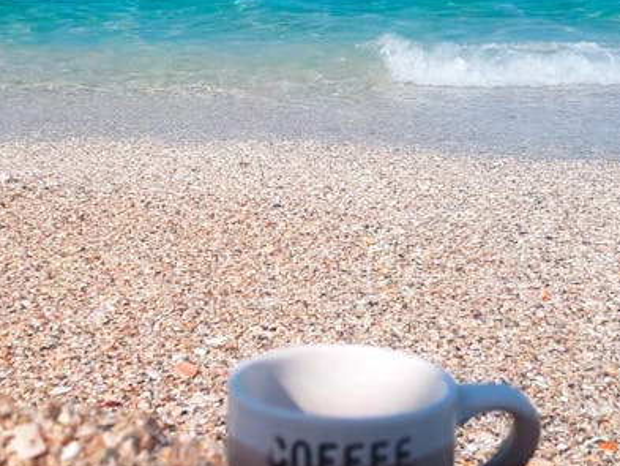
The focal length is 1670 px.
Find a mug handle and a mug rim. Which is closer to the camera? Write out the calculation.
Mug handle: at (507, 449), depth ≈ 58.7 cm
Mug rim: at (335, 417), depth ≈ 51.5 cm
Compare the depths: 51.5 < 58.7
Closer to the camera: mug rim
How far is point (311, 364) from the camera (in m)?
0.566
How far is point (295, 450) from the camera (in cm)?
51.3
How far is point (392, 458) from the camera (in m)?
0.514
